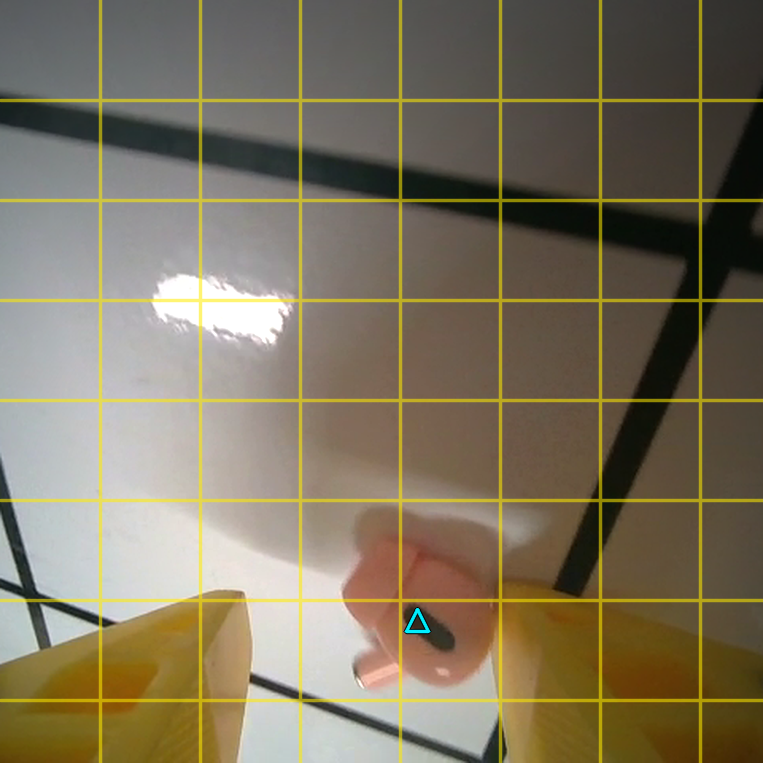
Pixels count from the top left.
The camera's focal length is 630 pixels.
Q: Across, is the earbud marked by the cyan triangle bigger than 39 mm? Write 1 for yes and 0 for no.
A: 0
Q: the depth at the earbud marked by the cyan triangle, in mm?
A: 89 mm
